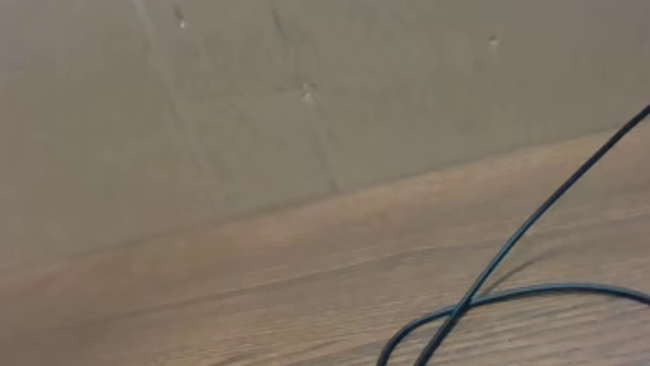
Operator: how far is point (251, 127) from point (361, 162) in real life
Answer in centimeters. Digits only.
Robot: 12.6
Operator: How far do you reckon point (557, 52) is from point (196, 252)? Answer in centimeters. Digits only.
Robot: 41.8
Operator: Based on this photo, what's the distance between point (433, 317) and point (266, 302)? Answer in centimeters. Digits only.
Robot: 15.8
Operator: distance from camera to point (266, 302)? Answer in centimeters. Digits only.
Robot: 50.8
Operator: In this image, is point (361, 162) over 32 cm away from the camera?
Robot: Yes
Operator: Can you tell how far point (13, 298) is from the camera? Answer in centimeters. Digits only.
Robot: 71.1
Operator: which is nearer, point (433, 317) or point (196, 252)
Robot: point (433, 317)
